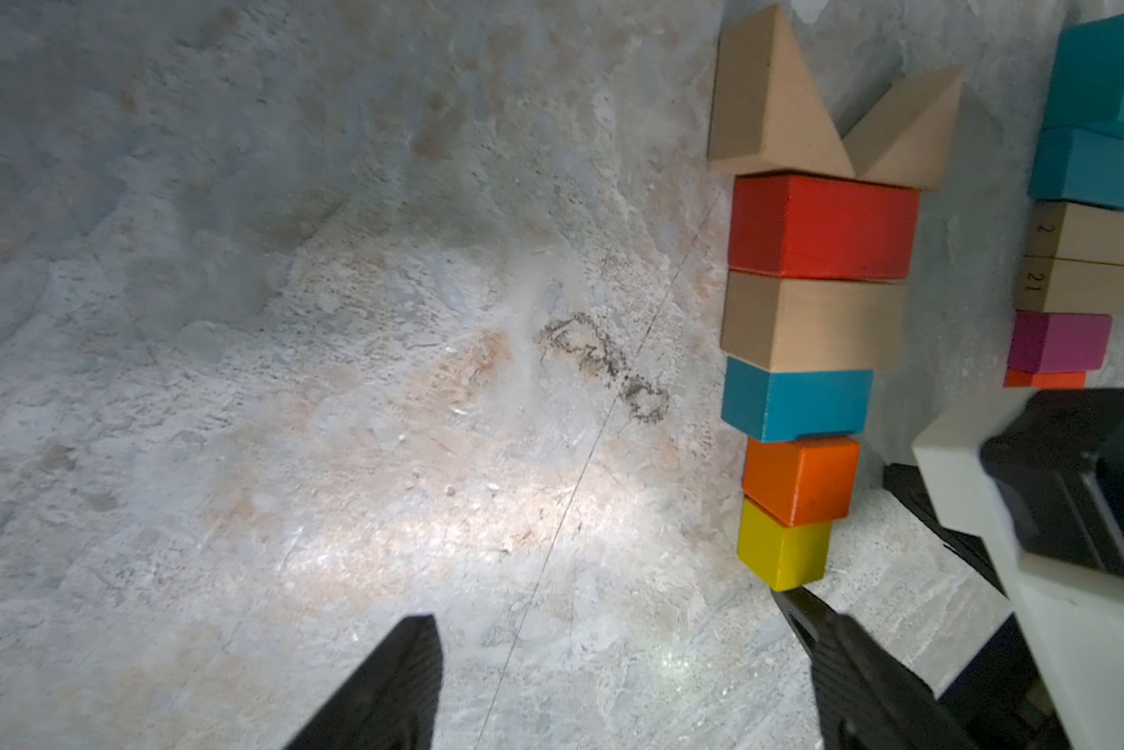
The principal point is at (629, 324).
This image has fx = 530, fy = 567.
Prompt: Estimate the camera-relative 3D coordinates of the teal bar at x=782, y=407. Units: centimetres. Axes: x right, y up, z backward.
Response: (5.6, -2.2, -18.5)

